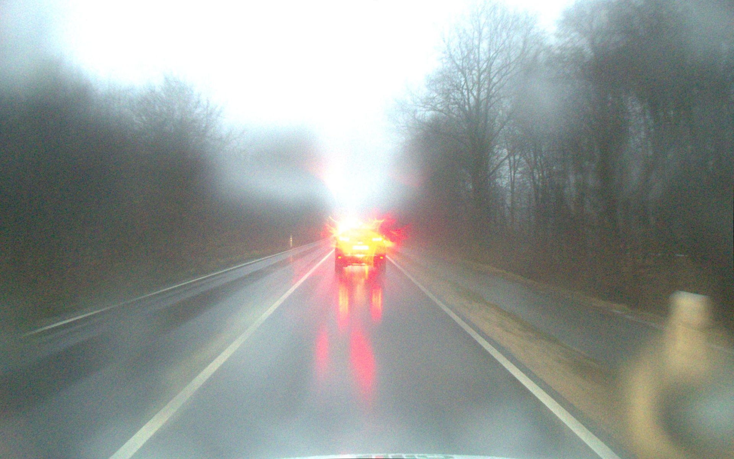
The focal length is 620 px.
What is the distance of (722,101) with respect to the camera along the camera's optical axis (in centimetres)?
1549

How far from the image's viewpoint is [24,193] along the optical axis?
1951 cm

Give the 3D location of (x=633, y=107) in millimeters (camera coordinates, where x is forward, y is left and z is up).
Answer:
(19522, -8225, 3556)

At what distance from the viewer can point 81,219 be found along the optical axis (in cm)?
2337

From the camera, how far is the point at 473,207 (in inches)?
1747

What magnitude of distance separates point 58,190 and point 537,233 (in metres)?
20.5

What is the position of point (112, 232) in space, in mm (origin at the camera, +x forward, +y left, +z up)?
(27559, 11627, -285)

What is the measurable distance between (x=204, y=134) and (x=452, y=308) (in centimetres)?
3184

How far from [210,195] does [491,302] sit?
32.2 m

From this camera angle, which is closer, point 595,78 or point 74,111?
point 595,78

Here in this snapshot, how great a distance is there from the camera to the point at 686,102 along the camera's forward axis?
18995 millimetres

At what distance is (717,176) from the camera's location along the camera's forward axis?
50.2 feet

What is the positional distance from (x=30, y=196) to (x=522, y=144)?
18842mm

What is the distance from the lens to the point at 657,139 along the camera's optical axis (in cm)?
1703

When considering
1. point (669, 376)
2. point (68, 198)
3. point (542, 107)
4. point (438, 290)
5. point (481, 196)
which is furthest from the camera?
point (481, 196)

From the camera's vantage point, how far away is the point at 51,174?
24.2m

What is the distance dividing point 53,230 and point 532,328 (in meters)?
21.5

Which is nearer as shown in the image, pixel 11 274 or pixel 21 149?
pixel 21 149

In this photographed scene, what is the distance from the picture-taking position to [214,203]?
42991 millimetres

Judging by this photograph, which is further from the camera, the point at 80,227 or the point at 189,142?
the point at 189,142

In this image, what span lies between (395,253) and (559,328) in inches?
411

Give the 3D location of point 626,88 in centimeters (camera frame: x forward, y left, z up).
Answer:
(1825, -750, 386)

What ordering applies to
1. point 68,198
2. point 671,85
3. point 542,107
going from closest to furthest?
point 671,85 → point 68,198 → point 542,107
